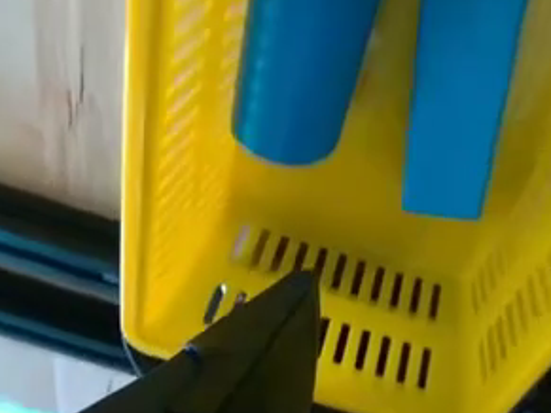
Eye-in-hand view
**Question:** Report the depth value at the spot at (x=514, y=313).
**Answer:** About 0.172 m.

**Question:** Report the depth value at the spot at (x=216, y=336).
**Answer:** About 0.081 m.

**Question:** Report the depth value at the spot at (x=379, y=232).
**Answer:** About 0.211 m.

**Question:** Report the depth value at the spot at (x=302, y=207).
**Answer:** About 0.214 m.

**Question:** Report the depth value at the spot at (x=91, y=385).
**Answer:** About 0.344 m.

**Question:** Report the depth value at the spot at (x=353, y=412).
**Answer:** About 0.196 m.

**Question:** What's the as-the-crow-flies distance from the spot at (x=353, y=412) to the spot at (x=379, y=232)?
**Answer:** About 0.060 m.

